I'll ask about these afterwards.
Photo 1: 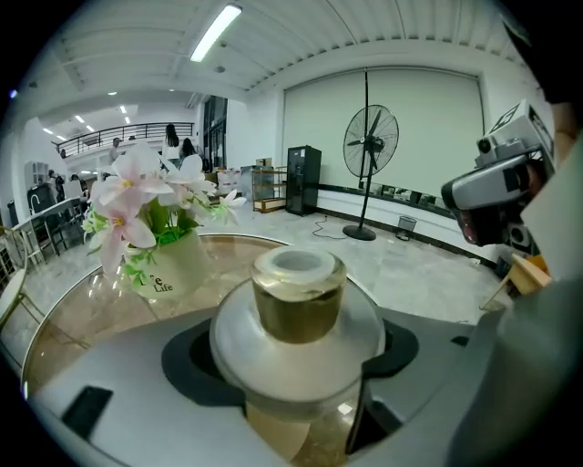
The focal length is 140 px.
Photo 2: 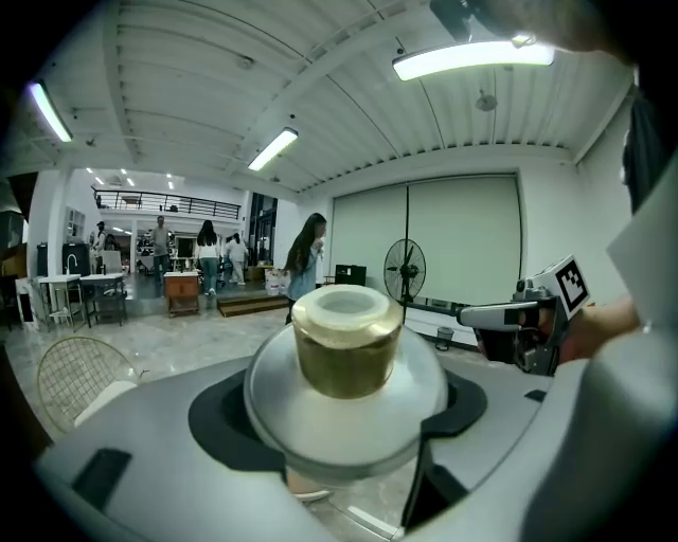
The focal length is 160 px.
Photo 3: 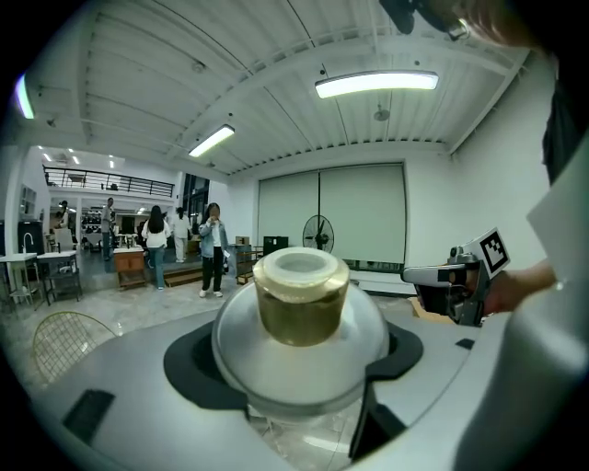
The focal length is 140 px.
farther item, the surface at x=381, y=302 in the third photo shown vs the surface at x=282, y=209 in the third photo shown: The surface at x=282, y=209 in the third photo shown.
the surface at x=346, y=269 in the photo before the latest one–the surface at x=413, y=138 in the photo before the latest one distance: 2.25m.
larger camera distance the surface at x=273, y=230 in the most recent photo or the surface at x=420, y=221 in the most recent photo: The surface at x=273, y=230 in the most recent photo.
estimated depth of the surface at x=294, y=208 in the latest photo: 3.31m.
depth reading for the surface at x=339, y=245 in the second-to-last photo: 3.57m.
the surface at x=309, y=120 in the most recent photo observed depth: 1.82m.
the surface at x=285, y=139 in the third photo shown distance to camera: 2.34m.
